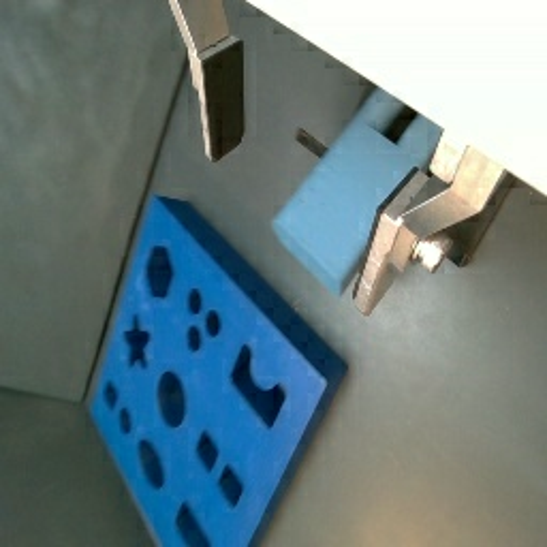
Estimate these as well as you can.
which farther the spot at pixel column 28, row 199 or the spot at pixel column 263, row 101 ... the spot at pixel column 28, row 199
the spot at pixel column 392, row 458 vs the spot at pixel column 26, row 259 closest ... the spot at pixel column 392, row 458
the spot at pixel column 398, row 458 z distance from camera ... 10.5 in
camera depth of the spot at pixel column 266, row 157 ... 13.0 in
